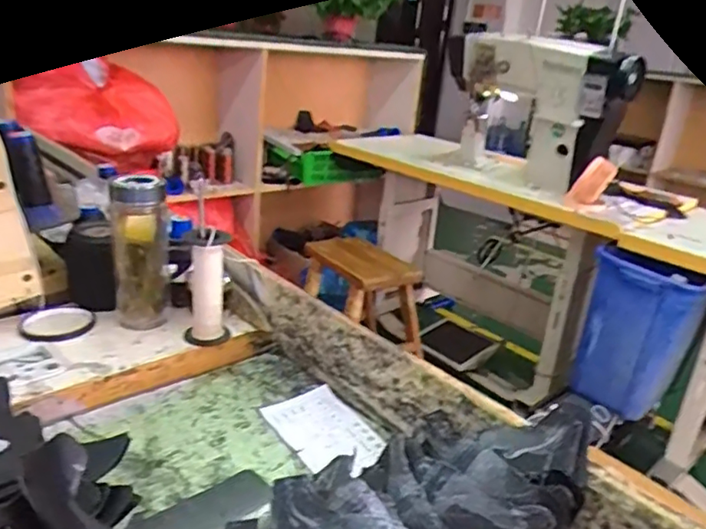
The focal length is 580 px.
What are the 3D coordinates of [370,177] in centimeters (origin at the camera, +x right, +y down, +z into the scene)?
(7.4, -37.5, 250.6)

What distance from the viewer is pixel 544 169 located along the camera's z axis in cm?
176.0

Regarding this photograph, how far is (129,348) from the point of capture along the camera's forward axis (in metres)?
0.74

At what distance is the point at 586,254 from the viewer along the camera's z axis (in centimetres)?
168.8

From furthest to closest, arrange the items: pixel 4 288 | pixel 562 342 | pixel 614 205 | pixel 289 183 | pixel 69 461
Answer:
pixel 289 183 > pixel 562 342 > pixel 614 205 > pixel 4 288 > pixel 69 461

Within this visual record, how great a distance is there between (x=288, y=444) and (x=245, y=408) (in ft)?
0.27

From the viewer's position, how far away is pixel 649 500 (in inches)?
18.48

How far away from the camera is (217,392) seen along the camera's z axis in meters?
0.71

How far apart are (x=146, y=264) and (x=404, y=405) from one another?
0.44m

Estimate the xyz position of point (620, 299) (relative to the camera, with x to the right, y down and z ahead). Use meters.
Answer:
(0.694, 0.091, 1.509)

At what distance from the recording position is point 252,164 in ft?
6.94

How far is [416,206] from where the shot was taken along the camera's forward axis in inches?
92.39

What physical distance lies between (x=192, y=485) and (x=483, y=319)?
6.766 feet

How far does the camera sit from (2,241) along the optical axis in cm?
73.9

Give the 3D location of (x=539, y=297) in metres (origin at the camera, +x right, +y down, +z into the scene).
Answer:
(0.728, 0.130, 2.267)

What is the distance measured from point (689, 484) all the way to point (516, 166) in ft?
3.60

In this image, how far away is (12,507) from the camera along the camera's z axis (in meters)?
0.40

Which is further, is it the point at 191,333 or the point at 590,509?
the point at 191,333

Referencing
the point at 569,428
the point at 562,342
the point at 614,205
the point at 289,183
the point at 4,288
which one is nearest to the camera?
the point at 569,428

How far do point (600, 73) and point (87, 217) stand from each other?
1.31 m

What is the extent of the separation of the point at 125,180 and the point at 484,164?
4.757ft

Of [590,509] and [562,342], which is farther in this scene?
[562,342]

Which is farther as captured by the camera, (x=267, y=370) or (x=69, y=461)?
(x=267, y=370)
